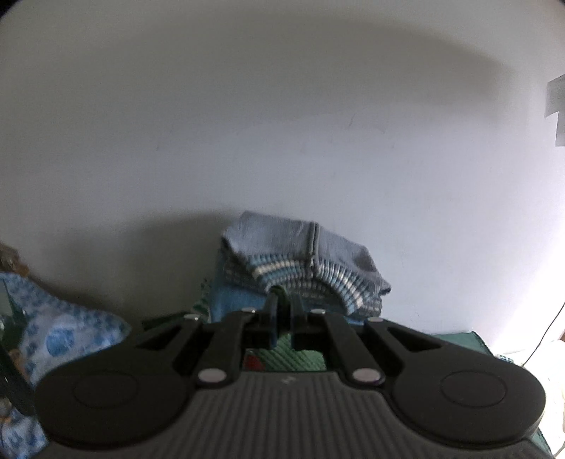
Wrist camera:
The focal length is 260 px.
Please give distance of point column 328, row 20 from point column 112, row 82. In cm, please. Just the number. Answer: 38.1
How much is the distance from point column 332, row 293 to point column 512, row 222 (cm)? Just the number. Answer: 51.6
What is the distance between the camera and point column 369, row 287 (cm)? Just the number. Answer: 31.9
